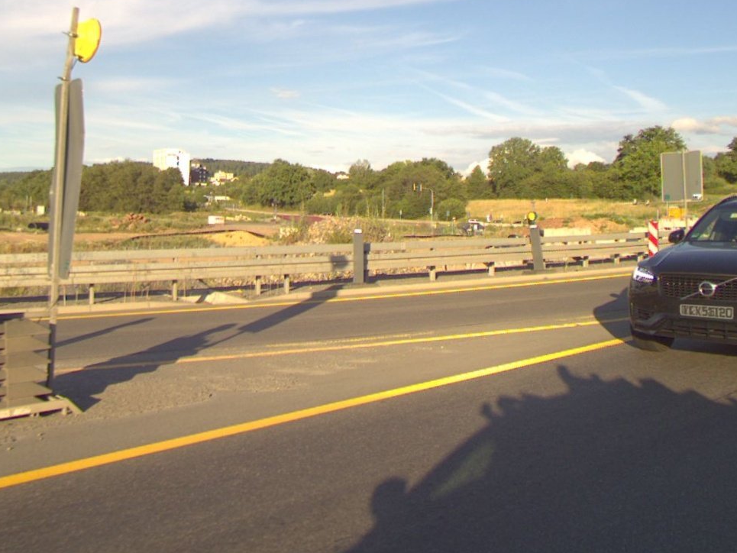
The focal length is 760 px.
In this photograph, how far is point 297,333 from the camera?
32.2 feet

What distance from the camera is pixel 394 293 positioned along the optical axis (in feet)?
48.9

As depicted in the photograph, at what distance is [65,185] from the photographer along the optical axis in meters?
5.60

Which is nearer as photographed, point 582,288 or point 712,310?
point 712,310

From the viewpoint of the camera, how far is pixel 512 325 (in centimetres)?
1069

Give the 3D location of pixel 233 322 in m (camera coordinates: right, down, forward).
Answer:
(-1.93, 0.64, 10.73)

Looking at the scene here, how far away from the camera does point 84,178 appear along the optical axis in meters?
5.49

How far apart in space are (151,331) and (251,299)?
4071 millimetres

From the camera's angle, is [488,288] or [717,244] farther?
[488,288]

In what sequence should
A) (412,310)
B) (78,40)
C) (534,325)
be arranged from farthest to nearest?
(412,310) → (534,325) → (78,40)

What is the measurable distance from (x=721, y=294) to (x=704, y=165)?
19970mm

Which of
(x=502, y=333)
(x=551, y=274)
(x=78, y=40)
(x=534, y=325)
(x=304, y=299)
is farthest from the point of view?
(x=551, y=274)

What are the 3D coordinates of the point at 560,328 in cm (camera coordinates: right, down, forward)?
(247, 62, 1056)

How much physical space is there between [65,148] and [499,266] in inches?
640

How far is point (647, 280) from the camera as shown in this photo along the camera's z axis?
8.68 meters

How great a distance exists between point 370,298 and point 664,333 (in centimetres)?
589

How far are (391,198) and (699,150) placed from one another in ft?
33.9

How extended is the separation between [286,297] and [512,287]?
488 cm

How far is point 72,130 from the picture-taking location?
5.66m

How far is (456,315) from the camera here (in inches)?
462

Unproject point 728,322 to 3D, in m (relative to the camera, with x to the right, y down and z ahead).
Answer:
(3.45, 0.41, 8.06)

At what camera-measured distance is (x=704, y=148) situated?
26.3 metres

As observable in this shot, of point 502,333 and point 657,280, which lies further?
point 502,333
